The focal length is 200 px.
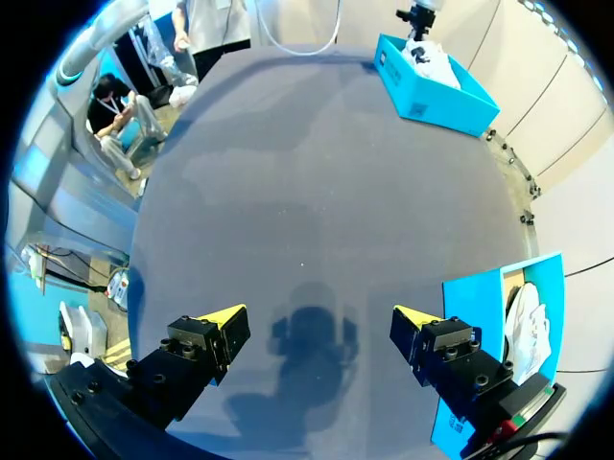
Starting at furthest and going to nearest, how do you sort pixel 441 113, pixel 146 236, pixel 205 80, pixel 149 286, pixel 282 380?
pixel 205 80 > pixel 441 113 > pixel 146 236 > pixel 149 286 > pixel 282 380

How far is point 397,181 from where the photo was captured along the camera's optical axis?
1.201ft

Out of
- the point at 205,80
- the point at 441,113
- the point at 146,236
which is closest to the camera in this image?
the point at 146,236

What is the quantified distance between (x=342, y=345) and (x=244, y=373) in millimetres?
169

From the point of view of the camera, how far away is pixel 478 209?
358 millimetres

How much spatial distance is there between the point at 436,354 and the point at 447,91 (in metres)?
0.529

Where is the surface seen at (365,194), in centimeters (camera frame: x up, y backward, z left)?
(7.6, -35.5, -8.1)

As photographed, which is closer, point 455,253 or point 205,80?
point 455,253

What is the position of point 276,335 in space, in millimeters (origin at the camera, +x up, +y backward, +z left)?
(-154, -279, 67)

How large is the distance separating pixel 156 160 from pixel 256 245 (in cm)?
39.7

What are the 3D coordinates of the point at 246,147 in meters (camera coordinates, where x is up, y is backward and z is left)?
(0.190, -0.383, 0.159)

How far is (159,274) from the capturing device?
29.6 centimetres

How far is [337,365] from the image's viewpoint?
10.53 inches

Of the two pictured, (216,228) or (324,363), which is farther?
(216,228)

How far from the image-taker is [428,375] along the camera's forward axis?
62 mm

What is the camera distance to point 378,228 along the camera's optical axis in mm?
335

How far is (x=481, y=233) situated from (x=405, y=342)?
0.400m

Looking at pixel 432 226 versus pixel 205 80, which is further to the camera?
pixel 205 80

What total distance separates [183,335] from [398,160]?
438 mm

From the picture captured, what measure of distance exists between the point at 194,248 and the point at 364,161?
0.364 metres

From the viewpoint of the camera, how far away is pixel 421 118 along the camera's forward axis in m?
0.416

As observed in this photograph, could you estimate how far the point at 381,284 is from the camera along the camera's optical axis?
30.8 cm

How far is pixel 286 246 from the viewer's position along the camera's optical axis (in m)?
0.322
